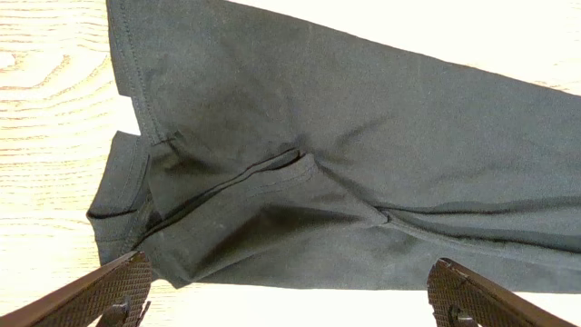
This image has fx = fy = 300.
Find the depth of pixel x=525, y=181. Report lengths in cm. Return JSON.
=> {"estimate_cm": 25.7}
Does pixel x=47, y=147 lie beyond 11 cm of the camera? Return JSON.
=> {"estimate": true}
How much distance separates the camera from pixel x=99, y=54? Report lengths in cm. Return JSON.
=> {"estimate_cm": 22.1}
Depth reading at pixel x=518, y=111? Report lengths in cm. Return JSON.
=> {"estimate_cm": 24.6}
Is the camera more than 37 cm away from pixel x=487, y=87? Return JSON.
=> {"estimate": false}
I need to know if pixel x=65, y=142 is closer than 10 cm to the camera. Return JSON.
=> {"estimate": false}
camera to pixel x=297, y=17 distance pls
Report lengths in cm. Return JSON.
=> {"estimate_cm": 22.6}
